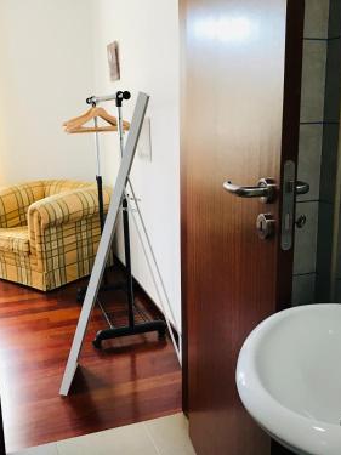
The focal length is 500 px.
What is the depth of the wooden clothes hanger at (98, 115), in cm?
294.5
